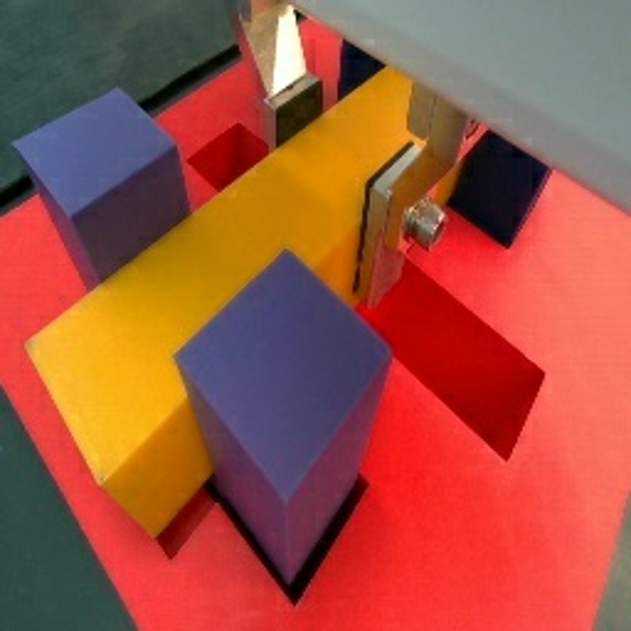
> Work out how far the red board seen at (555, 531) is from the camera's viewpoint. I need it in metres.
0.114 metres.
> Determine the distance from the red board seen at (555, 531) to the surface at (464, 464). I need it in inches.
1.1 inches.
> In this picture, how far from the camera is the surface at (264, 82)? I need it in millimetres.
123 millimetres.
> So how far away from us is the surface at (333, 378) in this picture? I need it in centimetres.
7.2 centimetres.
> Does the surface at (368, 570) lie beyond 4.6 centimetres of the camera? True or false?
True.
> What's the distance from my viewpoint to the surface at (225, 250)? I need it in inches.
4.3 inches.
